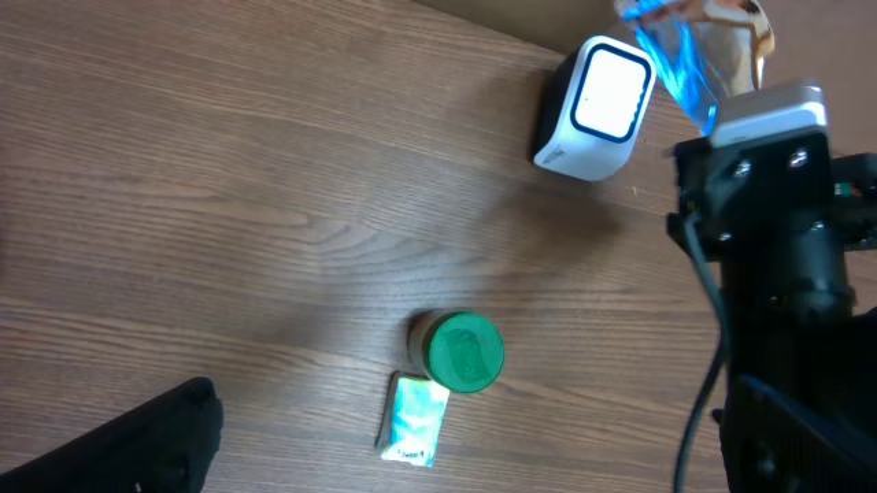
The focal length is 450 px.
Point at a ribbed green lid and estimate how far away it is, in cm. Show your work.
Pixel: (463, 348)
Opposite edges: (463, 312), (463, 392)
Size in the image = 392 - 312 = 80 px
Actual size ≈ 6.4 cm
Distance = focal length · actual size / size in the image = 450 · 6.4 / 80 = 36.0 cm
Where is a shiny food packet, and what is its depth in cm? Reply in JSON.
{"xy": [705, 39], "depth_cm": 30.2}
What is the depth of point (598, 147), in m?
0.449
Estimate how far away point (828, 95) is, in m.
0.517
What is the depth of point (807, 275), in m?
0.224
